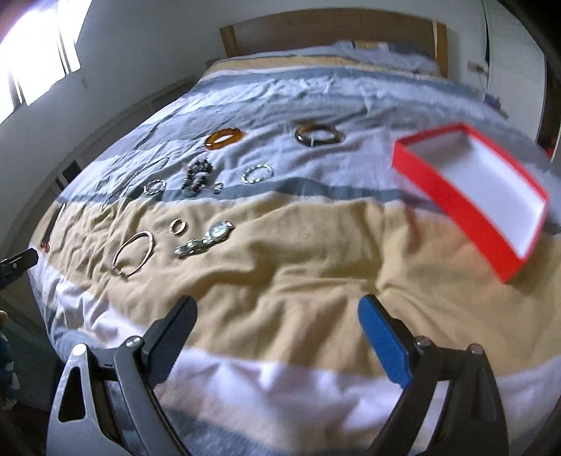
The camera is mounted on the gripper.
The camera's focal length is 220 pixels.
- Depth ordering question: pixel [149, 104] in front of pixel [128, 288] relative to the camera?
- no
- What's the depth of pixel [111, 175] in this frame? Give it in inches.
- 16 inches
- how far is pixel [149, 104] from pixel [111, 175] in real life
Give it in inches.
- 56 inches
- I'd like to know the distance between pixel [128, 288] and pixel [383, 393]. Give it in inches.
- 10 inches
- Which is farther from the spot the photo was taken from, pixel [306, 399] or pixel [180, 200]?
- pixel [180, 200]
- What's the depth to pixel [383, 393]? Give it in inches.
- 4 inches
- How far into the scene is pixel [96, 195], counting from the camera? Give it in inches.
- 14 inches
- How long would a straight line from pixel [306, 399] to pixel [96, 195] be? Give it in inches.
- 21 inches
